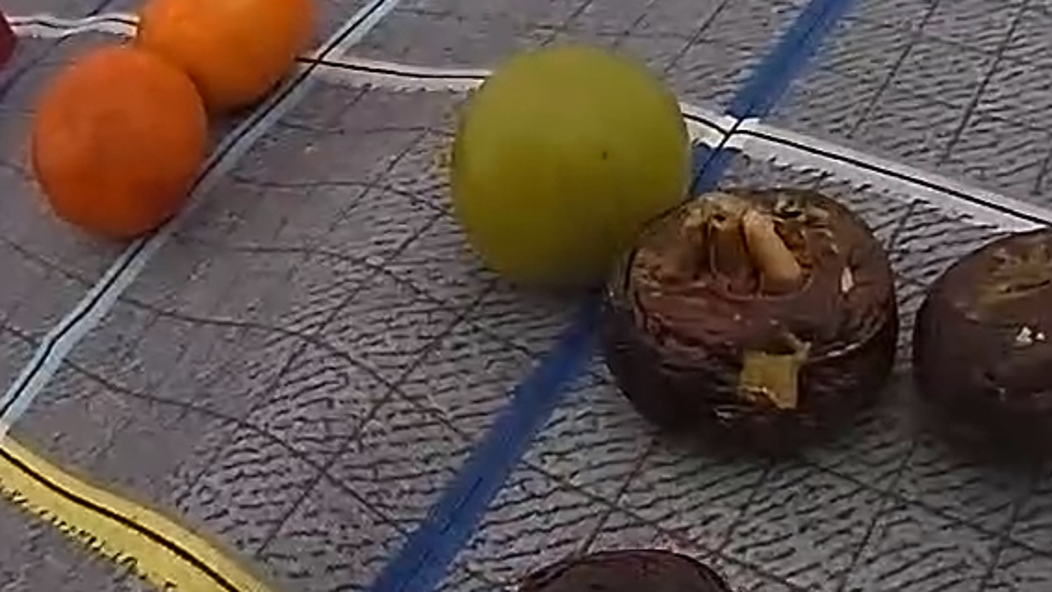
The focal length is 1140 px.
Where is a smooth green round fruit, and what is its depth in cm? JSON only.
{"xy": [576, 154], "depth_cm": 15.7}
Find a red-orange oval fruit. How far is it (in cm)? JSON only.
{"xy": [121, 128], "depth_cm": 19.7}
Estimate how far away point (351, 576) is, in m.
0.15
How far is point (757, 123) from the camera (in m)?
0.19
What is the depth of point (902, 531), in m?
0.14
